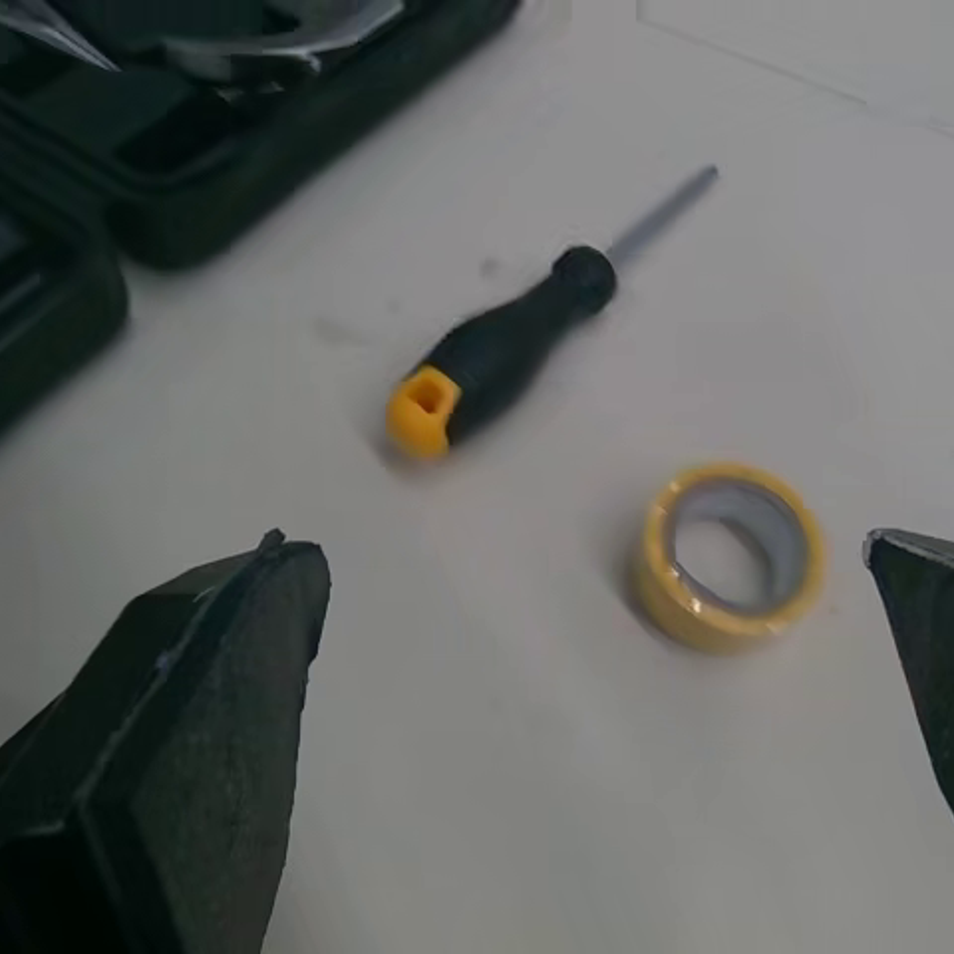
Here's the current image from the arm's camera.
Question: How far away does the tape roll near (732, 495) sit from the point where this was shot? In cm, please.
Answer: 20.4 cm

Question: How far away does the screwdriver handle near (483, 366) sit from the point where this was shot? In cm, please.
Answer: 19.9 cm

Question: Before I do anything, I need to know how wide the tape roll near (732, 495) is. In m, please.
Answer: 0.044 m

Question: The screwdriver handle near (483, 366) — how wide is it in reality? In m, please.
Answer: 0.023 m

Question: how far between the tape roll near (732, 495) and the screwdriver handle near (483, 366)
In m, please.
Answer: 0.073 m

